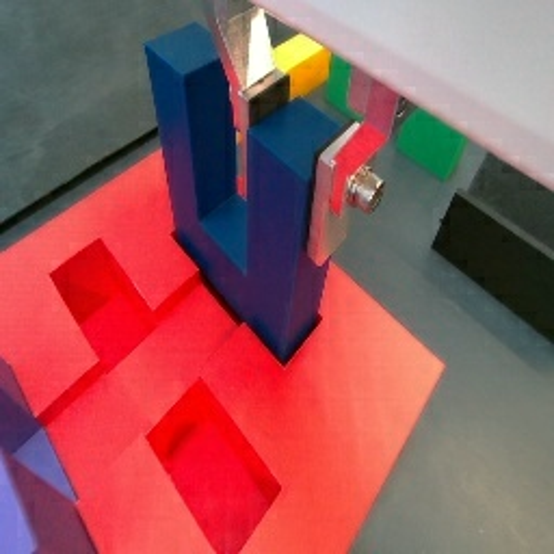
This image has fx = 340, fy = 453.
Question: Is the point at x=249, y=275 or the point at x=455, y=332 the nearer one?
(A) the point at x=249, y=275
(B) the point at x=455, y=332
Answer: A

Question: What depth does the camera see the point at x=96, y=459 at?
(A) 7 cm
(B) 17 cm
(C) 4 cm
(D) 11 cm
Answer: B

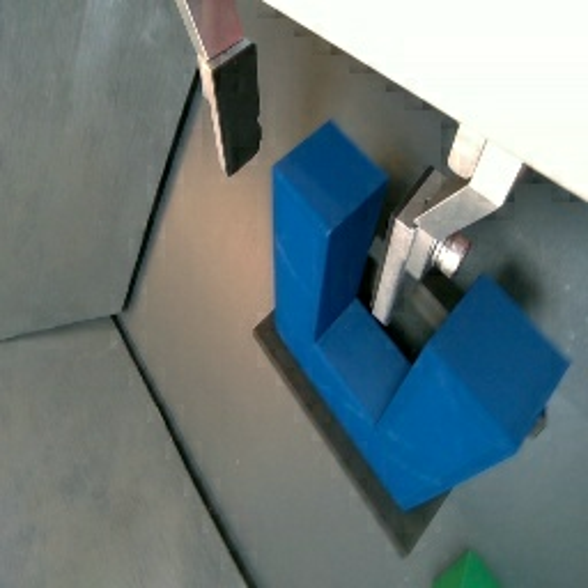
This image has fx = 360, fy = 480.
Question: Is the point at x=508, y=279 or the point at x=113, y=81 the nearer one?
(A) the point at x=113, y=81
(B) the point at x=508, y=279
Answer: B

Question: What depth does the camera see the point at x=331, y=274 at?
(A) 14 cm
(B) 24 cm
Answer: A

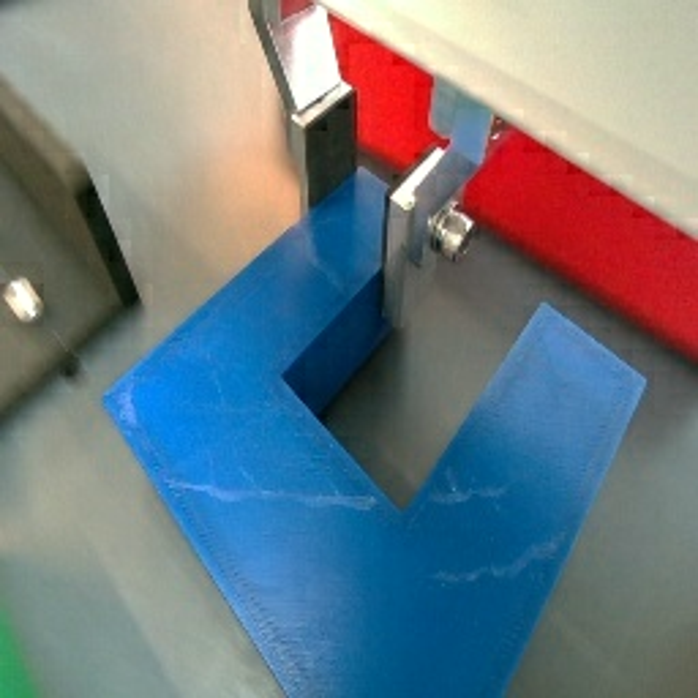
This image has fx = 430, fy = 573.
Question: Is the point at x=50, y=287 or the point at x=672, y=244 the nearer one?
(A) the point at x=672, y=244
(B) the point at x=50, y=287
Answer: A

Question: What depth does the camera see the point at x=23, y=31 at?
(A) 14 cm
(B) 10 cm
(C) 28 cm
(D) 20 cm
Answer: C

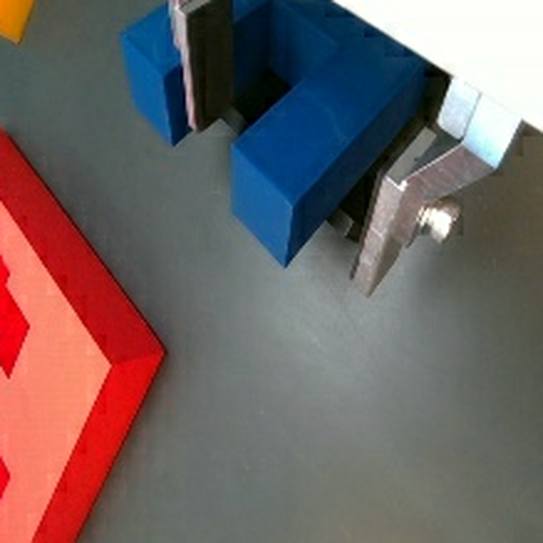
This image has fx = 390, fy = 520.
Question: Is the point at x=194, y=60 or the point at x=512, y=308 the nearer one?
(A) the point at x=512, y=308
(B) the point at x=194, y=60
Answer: B

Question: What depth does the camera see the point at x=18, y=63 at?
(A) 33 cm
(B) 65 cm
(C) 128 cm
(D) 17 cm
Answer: A

